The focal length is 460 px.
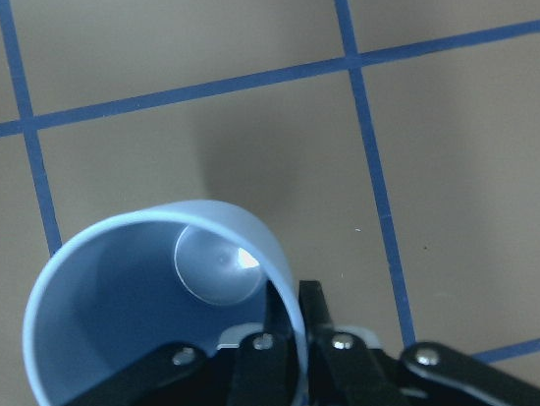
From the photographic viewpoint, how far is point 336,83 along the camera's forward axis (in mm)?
336

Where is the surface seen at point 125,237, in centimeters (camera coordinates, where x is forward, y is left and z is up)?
(18.6, 5.9, -1.4)

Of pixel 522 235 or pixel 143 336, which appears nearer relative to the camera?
pixel 143 336

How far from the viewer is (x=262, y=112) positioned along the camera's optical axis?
333 millimetres

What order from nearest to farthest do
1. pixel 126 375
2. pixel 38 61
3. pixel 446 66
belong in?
pixel 126 375
pixel 38 61
pixel 446 66

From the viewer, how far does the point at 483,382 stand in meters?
0.10

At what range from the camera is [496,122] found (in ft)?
1.14

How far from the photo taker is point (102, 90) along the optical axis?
32.3 centimetres

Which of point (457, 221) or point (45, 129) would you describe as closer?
point (45, 129)

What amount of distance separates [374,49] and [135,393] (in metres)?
0.30

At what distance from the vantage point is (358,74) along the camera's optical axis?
13.27 inches

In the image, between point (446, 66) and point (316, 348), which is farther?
point (446, 66)

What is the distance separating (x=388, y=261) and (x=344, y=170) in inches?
2.97

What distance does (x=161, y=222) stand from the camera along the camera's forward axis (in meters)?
0.22

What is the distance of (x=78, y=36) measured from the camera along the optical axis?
1.051 feet

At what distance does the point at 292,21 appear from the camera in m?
0.33

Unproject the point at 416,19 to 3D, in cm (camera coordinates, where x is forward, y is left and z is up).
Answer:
(33.9, -10.8, 13.5)

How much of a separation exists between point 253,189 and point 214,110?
0.06 meters

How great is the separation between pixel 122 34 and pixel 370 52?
179mm

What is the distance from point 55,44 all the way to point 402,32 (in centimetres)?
24.9

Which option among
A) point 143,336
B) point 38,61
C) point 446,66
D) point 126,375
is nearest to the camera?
point 126,375

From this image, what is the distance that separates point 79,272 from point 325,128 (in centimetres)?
22.5

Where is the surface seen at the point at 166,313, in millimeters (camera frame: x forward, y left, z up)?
(217, 49, -52)
